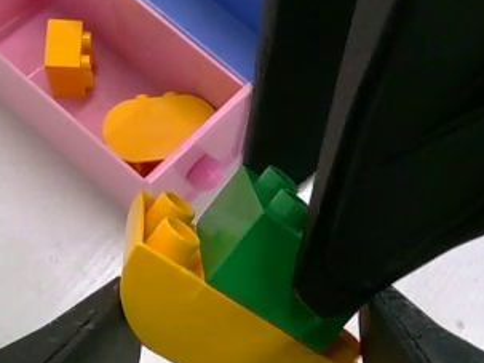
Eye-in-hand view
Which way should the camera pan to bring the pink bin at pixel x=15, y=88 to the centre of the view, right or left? left
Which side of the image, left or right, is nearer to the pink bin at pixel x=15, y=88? left
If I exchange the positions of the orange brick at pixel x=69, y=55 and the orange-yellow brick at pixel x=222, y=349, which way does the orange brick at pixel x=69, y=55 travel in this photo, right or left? right
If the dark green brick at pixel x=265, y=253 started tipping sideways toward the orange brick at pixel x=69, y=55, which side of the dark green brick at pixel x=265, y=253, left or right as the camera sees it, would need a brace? left
